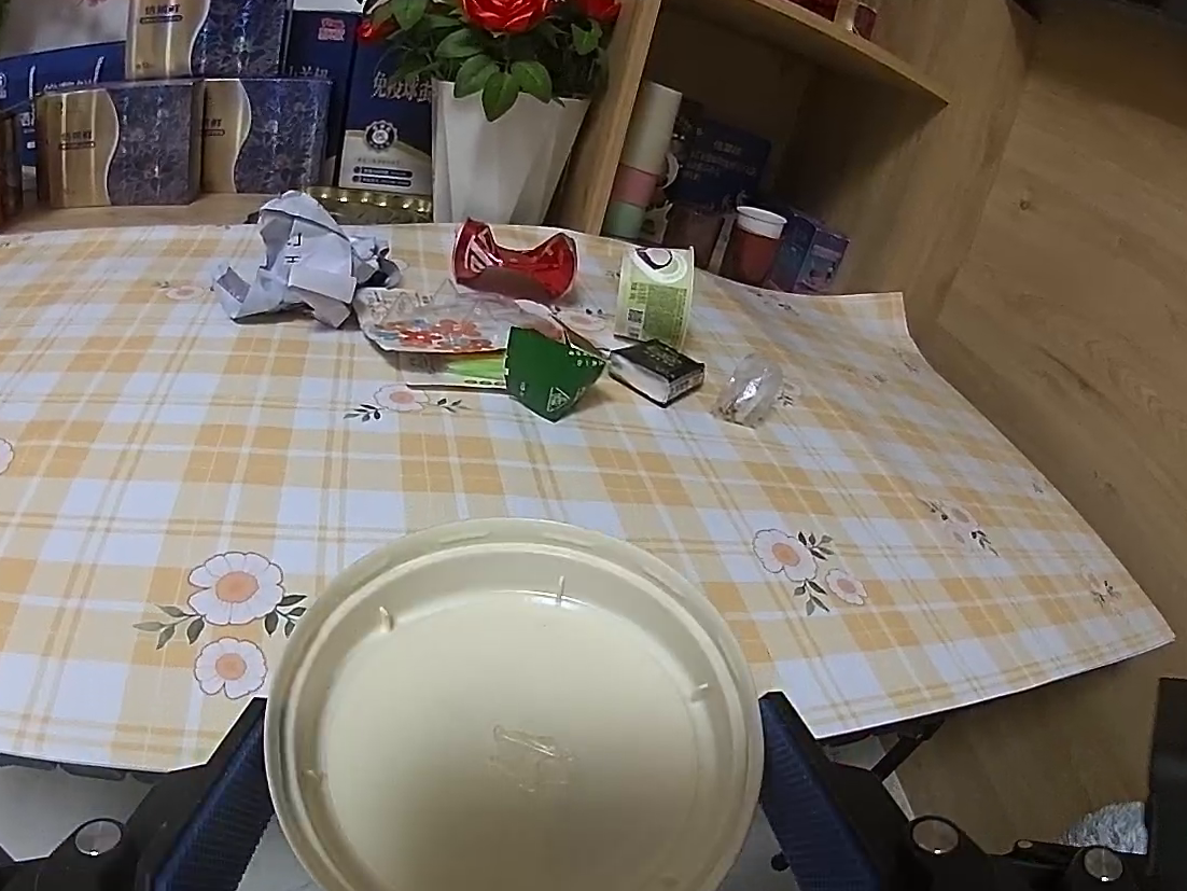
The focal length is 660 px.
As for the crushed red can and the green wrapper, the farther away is the crushed red can.
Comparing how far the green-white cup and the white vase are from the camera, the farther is the white vase.
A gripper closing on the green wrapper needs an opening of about 5 cm.
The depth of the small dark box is 42 cm.
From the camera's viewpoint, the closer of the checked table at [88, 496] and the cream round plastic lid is the cream round plastic lid.
